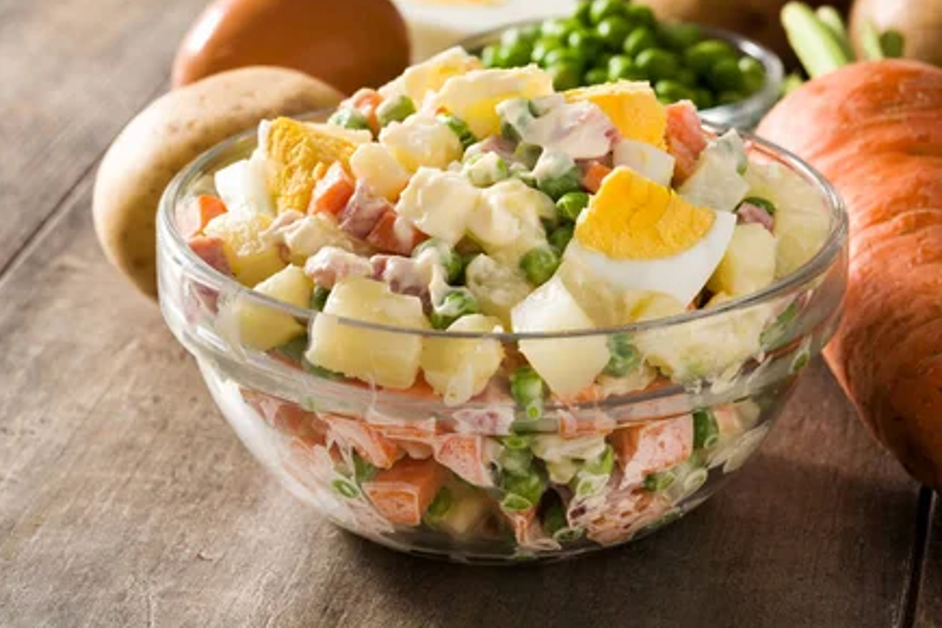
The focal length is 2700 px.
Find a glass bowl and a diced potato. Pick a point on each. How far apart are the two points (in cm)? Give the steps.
Glass bowl: pixel (501, 438), depth ~ 49.5 cm
Diced potato: pixel (704, 345), depth ~ 49.4 cm
Offset in the image plane ~ 4.1 cm
Depth offset = 49.5 - 49.4 = 0.1 cm
Distance = sqrt(offset in the image plane**2 + depth offset**2) = sqrt(4.1**2 + 0.1**2) = 4.1 cm
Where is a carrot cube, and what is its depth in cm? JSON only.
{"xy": [406, 490], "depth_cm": 50.8}
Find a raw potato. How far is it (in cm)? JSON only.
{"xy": [178, 148], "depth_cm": 62.3}
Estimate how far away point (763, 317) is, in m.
0.500
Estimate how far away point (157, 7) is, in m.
0.858
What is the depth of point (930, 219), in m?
0.583
